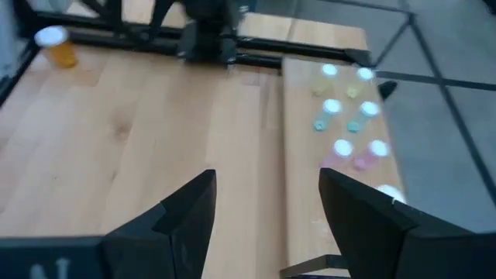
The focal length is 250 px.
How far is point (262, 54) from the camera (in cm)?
58.0
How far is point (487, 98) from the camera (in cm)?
179.7
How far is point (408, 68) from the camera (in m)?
1.870
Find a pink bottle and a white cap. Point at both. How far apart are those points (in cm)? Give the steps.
Pink bottle: at (376, 151), depth ~ 36.4 cm
White cap: at (52, 35), depth ~ 46.0 cm
Offset across the image ~ 59.1 cm
Depth offset = 46.0 - 36.4 = 9.6 cm
Total distance = sqrt(offset across the image**2 + depth offset**2) = sqrt(59.1**2 + 9.6**2) = 59.9 cm
